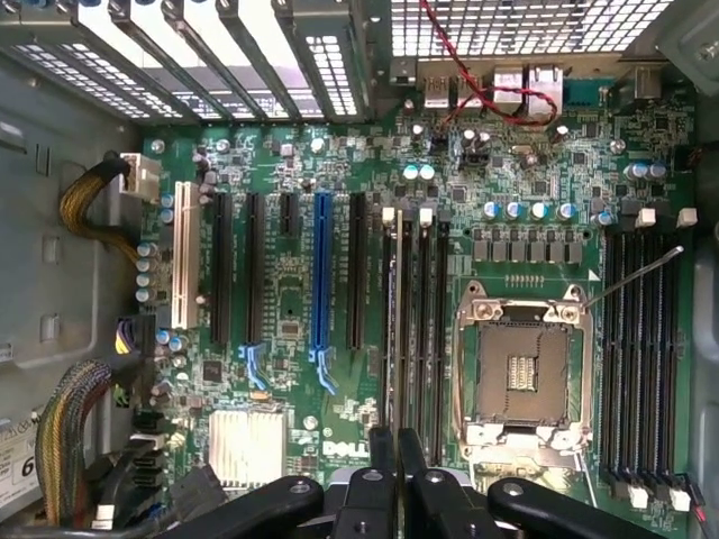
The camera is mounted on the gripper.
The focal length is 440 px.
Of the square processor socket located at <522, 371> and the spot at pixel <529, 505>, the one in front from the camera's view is the spot at pixel <529, 505>.
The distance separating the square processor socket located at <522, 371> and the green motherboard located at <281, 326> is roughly 14.3 centimetres.
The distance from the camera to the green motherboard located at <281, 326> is 26.7 centimetres.
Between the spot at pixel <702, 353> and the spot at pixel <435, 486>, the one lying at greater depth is the spot at pixel <702, 353>.
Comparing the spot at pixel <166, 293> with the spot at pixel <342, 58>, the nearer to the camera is the spot at pixel <342, 58>.
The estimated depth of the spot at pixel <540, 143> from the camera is 25.2 centimetres.
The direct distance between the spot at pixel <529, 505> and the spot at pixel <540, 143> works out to 21.7 centimetres.
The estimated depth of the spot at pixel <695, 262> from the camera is 24.3 centimetres.
